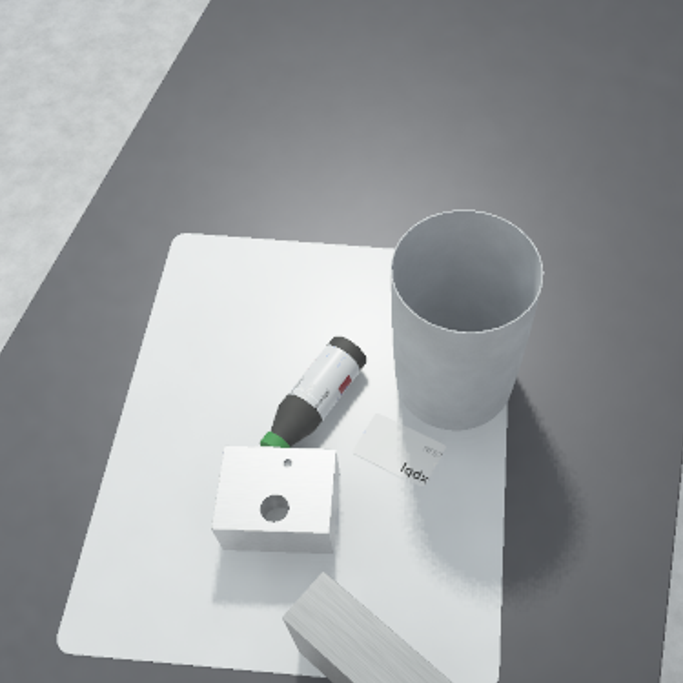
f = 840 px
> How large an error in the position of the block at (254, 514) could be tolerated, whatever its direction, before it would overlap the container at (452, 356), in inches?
4 inches.
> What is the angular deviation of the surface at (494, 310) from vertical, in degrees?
2°.
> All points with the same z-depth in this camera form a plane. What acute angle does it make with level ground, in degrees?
32°.
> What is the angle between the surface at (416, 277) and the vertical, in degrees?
1°.
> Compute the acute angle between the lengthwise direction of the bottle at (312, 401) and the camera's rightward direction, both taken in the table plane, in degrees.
55°.
